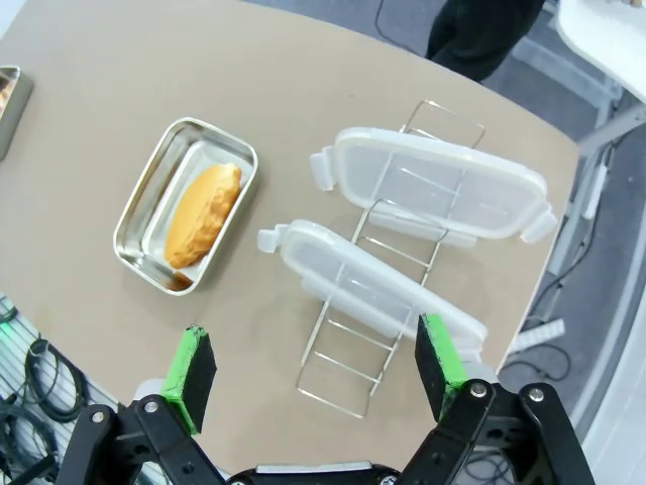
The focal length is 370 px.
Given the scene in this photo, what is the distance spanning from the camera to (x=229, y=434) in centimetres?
40.4

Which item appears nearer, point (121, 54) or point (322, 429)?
point (322, 429)

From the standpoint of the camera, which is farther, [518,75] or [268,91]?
[518,75]

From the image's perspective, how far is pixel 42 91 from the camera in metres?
0.56

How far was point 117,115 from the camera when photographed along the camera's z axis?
506mm

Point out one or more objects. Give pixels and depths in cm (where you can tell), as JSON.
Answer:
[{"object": "bun", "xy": [203, 214], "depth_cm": 40.0}, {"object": "wire rack", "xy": [338, 377]}]

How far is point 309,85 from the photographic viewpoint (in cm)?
46.4

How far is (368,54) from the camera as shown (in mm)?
462

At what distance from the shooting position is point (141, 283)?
0.45 metres

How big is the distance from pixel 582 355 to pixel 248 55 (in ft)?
4.56

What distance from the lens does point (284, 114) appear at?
1.514 feet

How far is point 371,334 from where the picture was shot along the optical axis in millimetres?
405

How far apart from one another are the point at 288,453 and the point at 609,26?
0.83m

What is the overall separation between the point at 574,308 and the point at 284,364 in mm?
1182

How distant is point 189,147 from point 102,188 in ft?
0.54

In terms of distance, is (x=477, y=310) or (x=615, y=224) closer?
(x=477, y=310)

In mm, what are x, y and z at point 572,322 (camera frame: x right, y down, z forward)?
(889, 272, 1103)

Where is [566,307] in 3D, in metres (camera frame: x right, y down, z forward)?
(0.862, 0.216, 1.115)
